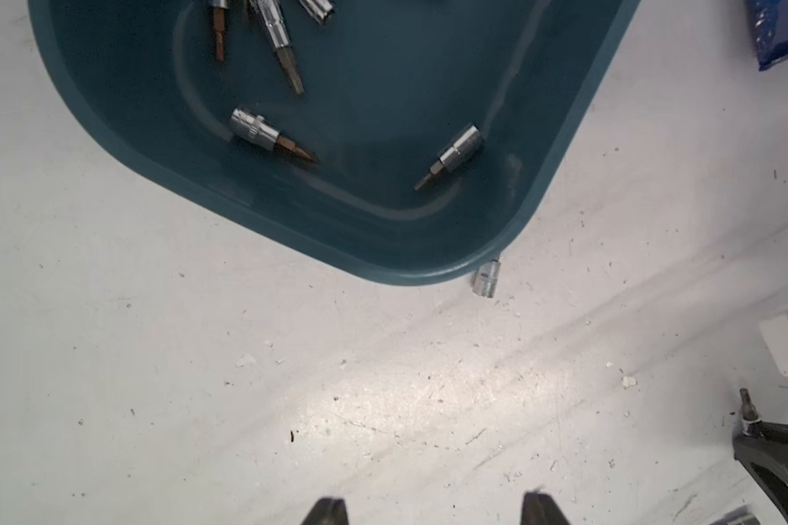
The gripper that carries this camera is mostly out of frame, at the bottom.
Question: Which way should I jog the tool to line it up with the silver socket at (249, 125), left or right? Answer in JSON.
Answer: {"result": "left"}

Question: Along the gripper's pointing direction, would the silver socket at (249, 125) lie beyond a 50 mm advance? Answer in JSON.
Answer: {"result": true}

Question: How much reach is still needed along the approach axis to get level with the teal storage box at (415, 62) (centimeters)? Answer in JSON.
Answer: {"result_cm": 15.0}

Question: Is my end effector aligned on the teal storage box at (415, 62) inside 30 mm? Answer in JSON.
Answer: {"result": false}

